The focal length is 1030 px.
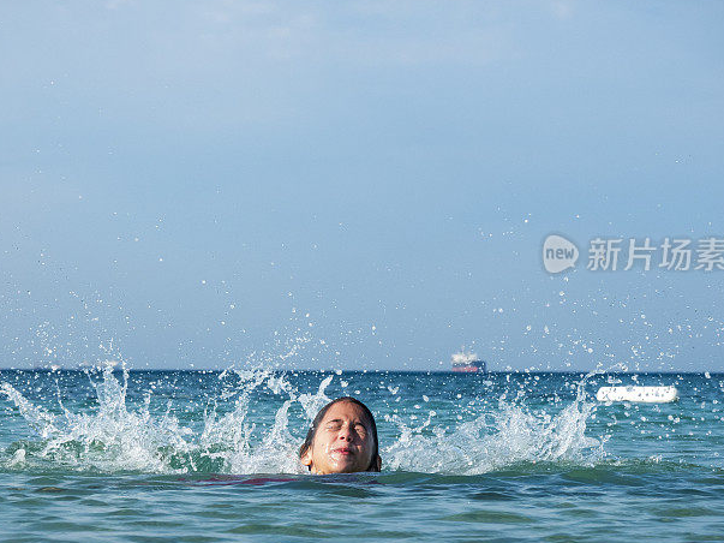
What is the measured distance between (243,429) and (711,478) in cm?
1074

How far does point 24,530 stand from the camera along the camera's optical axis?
267 inches

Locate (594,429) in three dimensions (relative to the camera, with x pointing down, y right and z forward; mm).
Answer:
(3111, 4586, 20433)

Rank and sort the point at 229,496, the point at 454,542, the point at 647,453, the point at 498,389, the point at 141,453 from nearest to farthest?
the point at 454,542, the point at 229,496, the point at 141,453, the point at 647,453, the point at 498,389

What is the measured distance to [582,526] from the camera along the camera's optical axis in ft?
23.7

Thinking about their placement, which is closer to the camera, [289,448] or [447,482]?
[447,482]

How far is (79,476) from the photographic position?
32.8 feet

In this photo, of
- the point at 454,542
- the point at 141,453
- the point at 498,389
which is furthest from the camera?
the point at 498,389

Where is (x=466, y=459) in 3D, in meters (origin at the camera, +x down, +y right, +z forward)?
(2.18, 1.21, 11.96)

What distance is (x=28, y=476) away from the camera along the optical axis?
9.93 meters

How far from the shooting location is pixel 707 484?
32.4 feet

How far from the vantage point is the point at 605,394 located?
43666 mm

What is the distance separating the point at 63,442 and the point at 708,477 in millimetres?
8509

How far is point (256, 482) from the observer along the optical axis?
920cm

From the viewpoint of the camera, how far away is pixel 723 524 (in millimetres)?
7447

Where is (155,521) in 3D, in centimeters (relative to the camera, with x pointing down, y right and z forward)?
(175, -145, 717)

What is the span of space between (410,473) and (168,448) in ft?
13.4

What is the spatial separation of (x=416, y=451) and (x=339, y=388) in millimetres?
59530

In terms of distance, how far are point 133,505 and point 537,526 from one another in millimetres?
3067

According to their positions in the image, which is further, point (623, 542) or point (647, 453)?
point (647, 453)

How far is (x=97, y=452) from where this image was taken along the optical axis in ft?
41.5

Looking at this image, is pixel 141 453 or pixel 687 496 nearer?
pixel 687 496

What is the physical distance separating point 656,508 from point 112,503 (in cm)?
425
